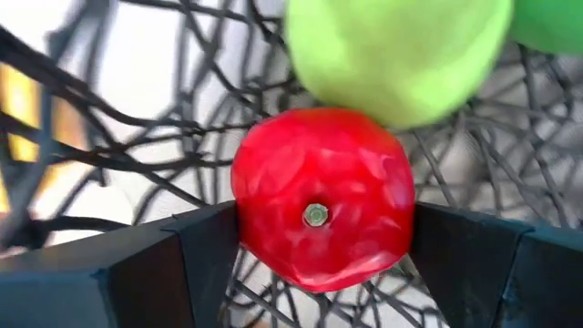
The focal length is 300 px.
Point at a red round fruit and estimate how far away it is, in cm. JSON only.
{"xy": [318, 197], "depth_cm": 8.8}
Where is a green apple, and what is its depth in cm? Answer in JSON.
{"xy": [400, 55], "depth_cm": 8.4}
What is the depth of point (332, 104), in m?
0.116
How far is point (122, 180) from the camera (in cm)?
17.6
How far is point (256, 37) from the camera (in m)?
0.153
